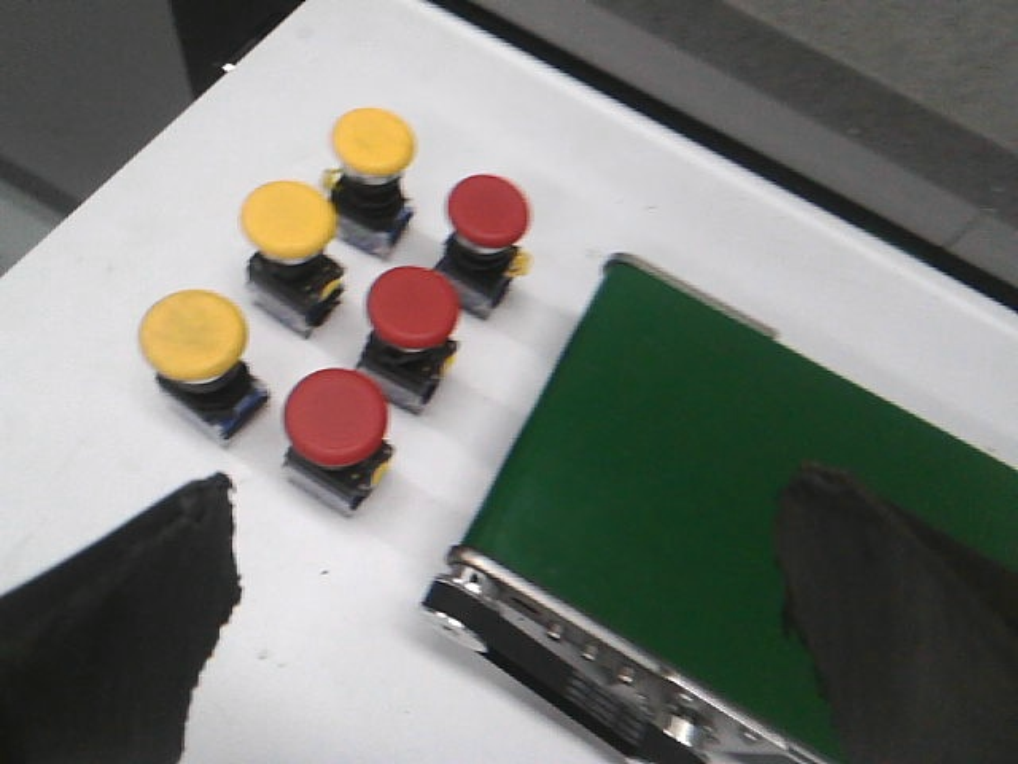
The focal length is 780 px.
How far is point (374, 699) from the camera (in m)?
0.313
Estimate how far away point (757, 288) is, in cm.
44.1
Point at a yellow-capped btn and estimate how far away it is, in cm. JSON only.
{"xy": [193, 335], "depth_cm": 29.1}
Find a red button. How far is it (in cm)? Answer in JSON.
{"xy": [338, 413], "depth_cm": 28.8}
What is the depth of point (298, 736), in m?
0.302
